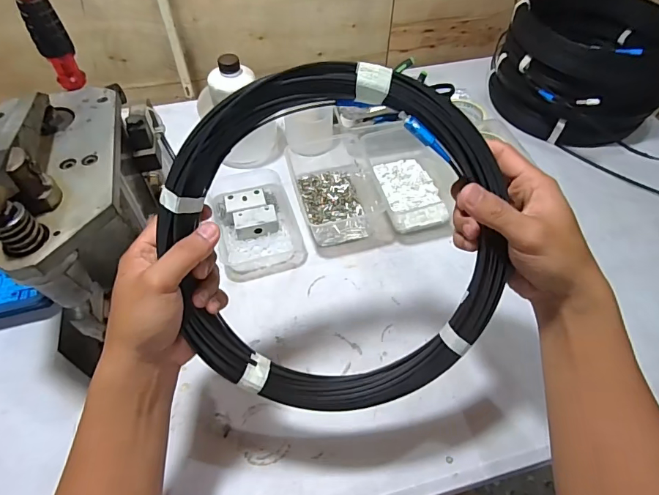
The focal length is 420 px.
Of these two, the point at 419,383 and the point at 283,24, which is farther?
the point at 283,24

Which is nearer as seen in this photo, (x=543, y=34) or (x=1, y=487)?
(x=1, y=487)

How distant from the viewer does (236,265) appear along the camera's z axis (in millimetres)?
594

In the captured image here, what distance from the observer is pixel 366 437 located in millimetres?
456

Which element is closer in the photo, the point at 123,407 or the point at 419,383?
the point at 123,407

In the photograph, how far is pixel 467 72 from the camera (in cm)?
87.4

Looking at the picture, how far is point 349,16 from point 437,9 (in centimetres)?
20.4

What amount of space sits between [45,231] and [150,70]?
2.099 ft

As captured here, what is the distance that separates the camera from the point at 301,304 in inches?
22.09

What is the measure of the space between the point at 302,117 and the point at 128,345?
0.52m

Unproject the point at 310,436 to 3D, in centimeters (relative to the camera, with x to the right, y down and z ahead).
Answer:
(-2.1, 20.6, 45.8)

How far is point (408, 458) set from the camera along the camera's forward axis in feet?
1.45

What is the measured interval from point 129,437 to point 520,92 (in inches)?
30.57

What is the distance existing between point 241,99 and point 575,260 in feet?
0.88

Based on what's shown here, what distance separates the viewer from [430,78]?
2.942ft

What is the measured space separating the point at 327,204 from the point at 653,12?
0.69m

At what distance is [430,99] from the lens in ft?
1.02

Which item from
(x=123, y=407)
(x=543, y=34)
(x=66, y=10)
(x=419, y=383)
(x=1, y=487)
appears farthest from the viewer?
(x=66, y=10)

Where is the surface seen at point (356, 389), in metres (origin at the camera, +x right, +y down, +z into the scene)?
(0.024, 0.123, 0.364)

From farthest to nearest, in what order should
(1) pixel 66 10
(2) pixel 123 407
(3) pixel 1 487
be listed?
(1) pixel 66 10
(3) pixel 1 487
(2) pixel 123 407

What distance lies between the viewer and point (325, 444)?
0.45 m

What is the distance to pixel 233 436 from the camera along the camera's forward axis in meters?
0.46

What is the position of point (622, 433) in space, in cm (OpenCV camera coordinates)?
(21.4, 13.6, 30.6)
